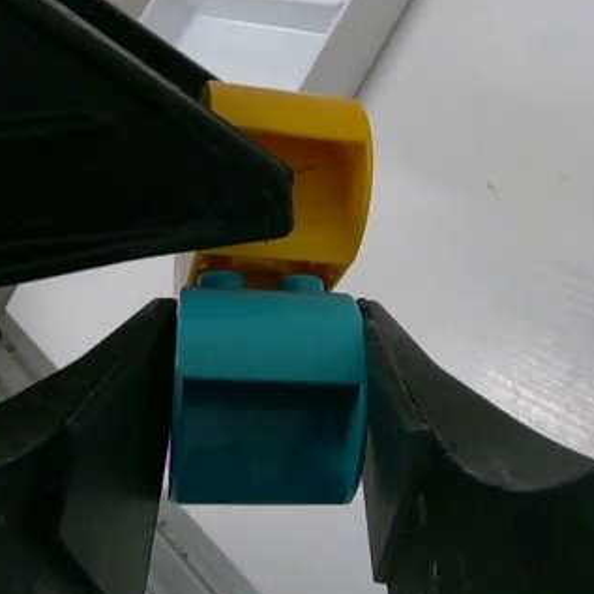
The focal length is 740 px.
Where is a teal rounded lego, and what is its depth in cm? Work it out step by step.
Pixel: (270, 400)
Edges: (265, 503), (275, 291)
Size in pixels = √((275 - 265)² + (503 - 291)²) = 212 px
True size ≈ 3.6 cm
Distance from the camera = focal length · true size / size in pixels = 740 · 3.6 / 212 = 12.6 cm
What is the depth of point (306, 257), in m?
0.150
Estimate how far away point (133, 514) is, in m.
0.102
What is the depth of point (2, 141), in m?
0.118
